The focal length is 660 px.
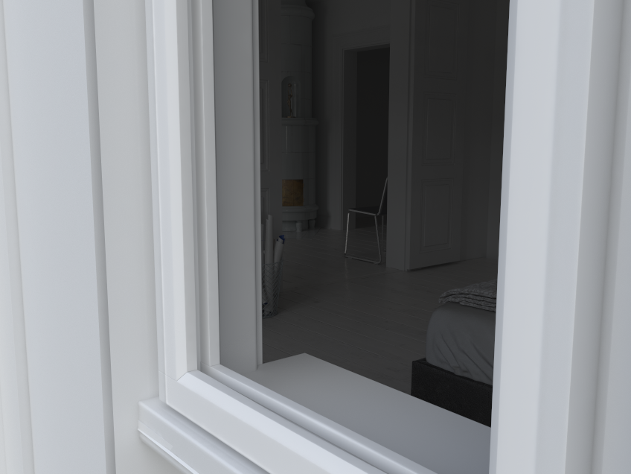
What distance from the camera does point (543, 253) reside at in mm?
330

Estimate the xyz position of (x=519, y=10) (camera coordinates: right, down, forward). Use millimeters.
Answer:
(102, -113, 328)

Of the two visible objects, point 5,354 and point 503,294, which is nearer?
point 503,294

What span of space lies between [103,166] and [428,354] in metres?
1.84

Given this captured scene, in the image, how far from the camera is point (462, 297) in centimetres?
231

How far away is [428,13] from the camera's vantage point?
5.33 metres

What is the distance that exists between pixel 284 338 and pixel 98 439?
2439 millimetres

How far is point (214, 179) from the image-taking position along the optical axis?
0.66 meters

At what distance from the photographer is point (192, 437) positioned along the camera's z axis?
2.07ft

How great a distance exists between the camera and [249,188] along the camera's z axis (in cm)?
78

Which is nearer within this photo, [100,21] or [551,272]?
[551,272]

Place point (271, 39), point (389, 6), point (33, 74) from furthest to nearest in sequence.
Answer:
point (389, 6), point (271, 39), point (33, 74)

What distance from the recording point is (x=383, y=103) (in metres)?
9.38

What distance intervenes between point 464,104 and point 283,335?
3004 millimetres

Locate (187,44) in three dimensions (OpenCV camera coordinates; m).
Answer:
(-0.12, -0.18, 0.62)

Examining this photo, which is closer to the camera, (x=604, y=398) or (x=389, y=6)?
(x=604, y=398)

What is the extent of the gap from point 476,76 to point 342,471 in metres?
5.82

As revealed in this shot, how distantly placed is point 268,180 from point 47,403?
122 inches

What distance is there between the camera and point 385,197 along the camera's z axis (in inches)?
230

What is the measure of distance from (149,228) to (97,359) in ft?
2.03

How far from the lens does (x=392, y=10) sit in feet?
17.8

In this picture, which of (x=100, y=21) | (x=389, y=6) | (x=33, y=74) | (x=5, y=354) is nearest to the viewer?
(x=100, y=21)

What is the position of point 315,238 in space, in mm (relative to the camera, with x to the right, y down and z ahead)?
(5, 13, 7434)
